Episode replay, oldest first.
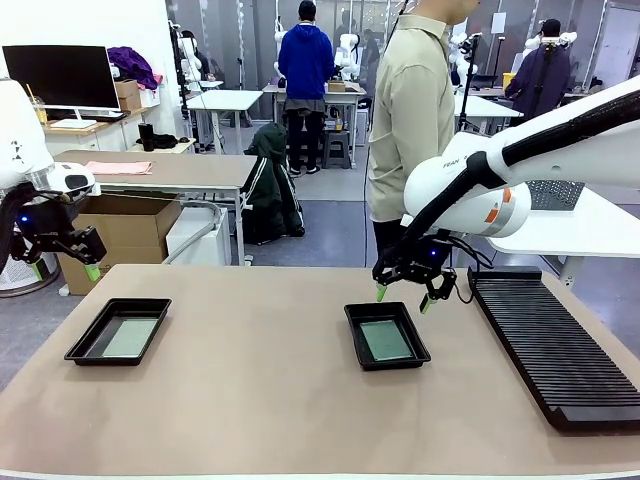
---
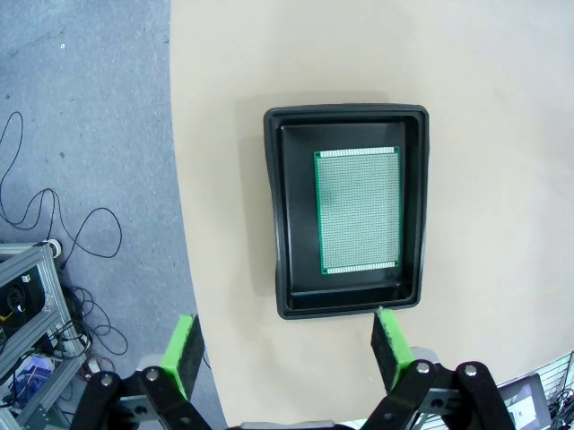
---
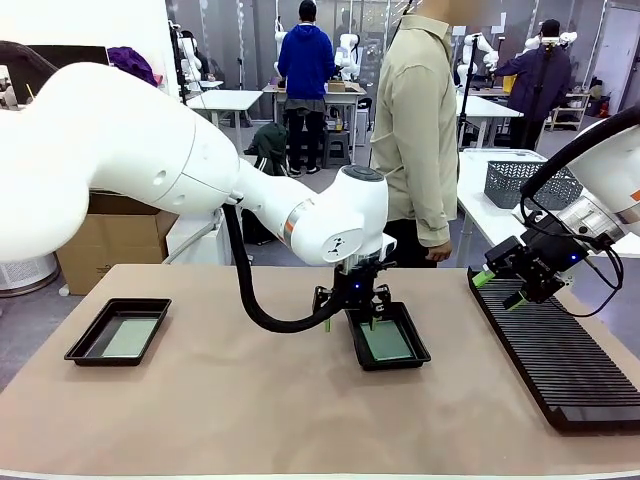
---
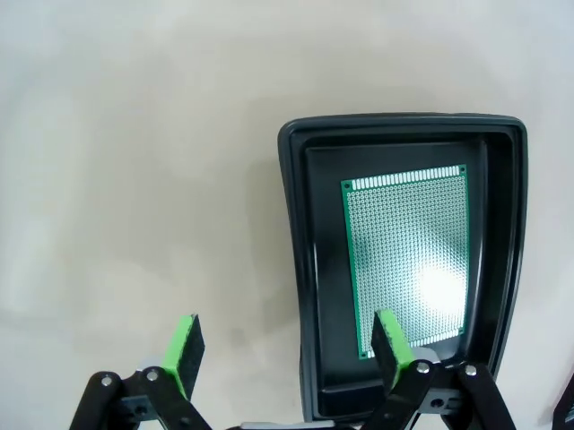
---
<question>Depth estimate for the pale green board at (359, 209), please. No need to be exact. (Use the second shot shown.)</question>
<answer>Estimated at 12 in.</answer>
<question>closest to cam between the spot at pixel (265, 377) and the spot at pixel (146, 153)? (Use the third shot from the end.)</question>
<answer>The closer one is the spot at pixel (265, 377).</answer>
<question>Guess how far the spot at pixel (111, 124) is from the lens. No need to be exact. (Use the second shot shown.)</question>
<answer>42 in, roughly.</answer>
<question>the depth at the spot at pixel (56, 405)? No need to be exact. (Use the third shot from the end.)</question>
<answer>It's about 48 in away.</answer>
